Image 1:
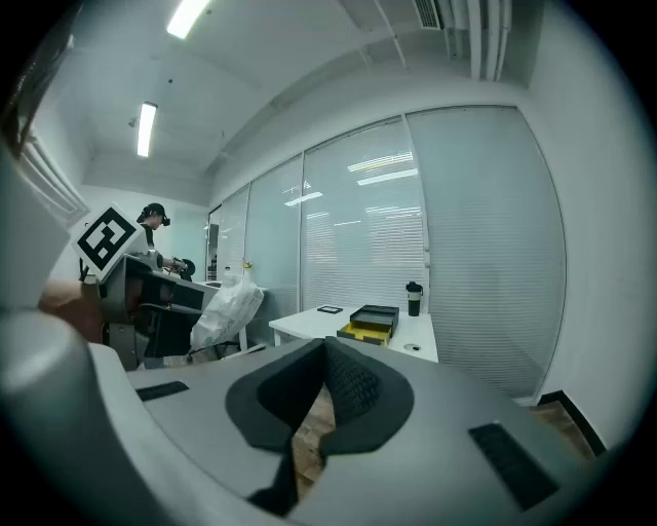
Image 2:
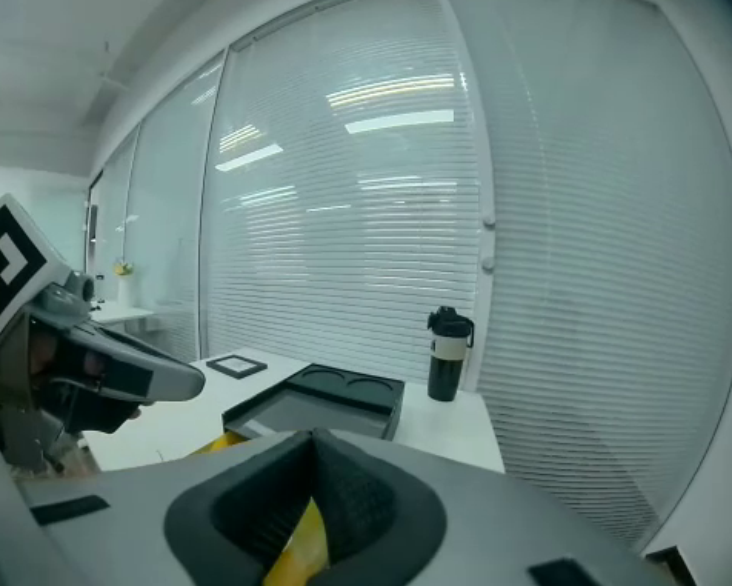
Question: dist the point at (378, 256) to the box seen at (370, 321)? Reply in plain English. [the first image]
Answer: The vector from the point at (378, 256) to the box seen at (370, 321) has a length of 0.55 m.

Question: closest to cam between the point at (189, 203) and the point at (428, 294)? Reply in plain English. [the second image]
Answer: From the camera's viewpoint, the closer of the point at (189, 203) and the point at (428, 294) is the point at (428, 294).

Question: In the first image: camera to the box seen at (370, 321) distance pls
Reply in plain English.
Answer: The camera's distance to the box seen at (370, 321) comes out to 0.66 m.

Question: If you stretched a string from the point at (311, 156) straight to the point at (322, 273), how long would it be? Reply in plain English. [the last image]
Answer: The actual distance between the point at (311, 156) and the point at (322, 273) is close to 0.40 m.

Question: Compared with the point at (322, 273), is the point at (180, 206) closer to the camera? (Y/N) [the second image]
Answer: N

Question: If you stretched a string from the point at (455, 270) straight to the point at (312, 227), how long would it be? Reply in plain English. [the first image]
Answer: The distance from the point at (455, 270) to the point at (312, 227) is 1.18 m.

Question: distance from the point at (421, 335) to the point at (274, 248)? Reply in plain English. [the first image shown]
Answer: The estimated distance from the point at (274, 248) to the point at (421, 335) is 1.56 m.

